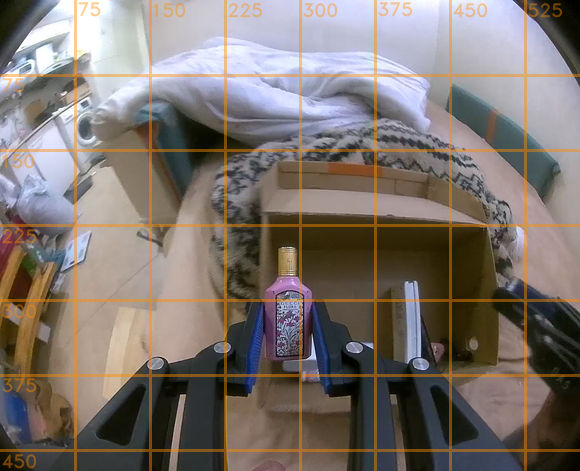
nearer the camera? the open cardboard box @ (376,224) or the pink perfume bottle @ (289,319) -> pink perfume bottle
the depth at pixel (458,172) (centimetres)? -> 36.6
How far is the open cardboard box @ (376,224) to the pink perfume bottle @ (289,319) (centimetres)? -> 16.3
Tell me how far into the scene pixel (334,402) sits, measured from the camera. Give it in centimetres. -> 17.0
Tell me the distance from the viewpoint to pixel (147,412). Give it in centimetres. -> 4.1
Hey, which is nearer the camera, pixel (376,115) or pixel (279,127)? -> pixel (279,127)
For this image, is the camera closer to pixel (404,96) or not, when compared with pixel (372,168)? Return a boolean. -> false
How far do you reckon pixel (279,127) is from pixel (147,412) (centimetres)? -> 54.4
